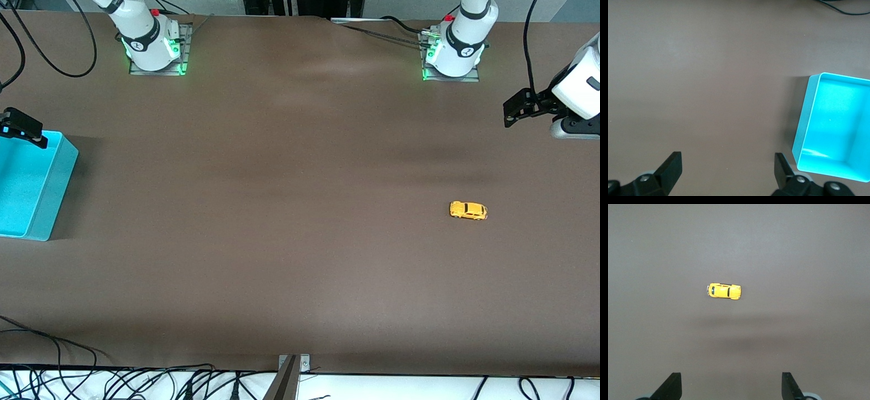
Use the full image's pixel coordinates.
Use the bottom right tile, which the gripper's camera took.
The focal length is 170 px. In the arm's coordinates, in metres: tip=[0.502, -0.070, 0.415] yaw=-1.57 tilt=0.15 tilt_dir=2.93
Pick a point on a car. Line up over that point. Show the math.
Car: pixel (724, 290)
Spot straight below the gripper: (743, 301)
Gap right in the image ≈ -0.057 m
Gap up in the image ≈ 0.040 m
Image right, in the arm's axes = (cos(yaw), sin(yaw)) = (cos(-1.57), sin(-1.57)) = (0.001, -1.000)
Image up, in the arm's axes = (-sin(yaw), cos(yaw)) = (1.000, 0.001)
Move = gap right × image right + gap up × image up = -0.057 × (0.001, -1.000) + 0.040 × (1.000, 0.001) = (0.040, 0.057) m
Target = tip + move = (0.502, -0.070) + (0.040, 0.057) = (0.542, -0.013) m
Distance to move = √(0.040² + 0.057²) = 0.070 m
Lined up to begin with (within 0.02 m)? 0.070 ≥ 0.02, so no
